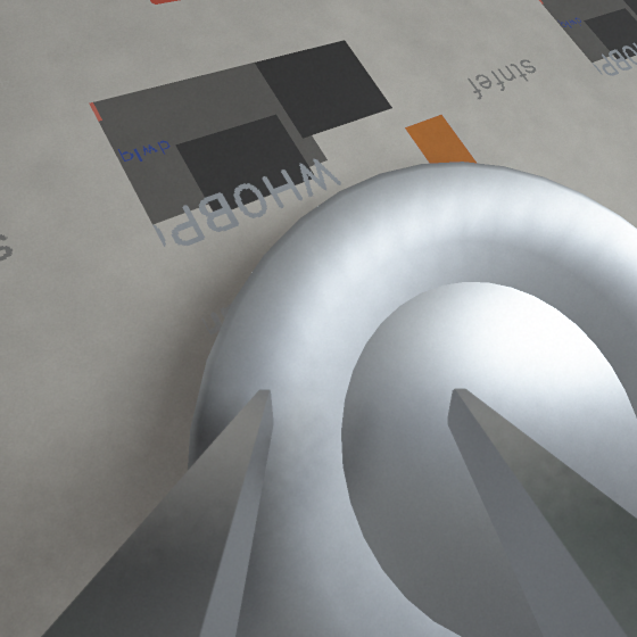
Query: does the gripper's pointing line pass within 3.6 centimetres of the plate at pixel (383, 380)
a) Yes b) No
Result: a) Yes
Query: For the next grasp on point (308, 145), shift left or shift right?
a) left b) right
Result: a) left
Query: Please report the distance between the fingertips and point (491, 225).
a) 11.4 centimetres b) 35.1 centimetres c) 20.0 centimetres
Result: a) 11.4 centimetres
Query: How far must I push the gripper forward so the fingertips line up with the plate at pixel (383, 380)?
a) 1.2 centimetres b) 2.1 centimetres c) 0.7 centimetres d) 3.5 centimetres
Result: d) 3.5 centimetres
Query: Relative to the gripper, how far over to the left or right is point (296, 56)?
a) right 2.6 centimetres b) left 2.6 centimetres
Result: b) left 2.6 centimetres
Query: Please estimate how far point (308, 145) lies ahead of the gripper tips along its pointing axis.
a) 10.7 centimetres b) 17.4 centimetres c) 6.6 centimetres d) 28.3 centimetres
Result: a) 10.7 centimetres
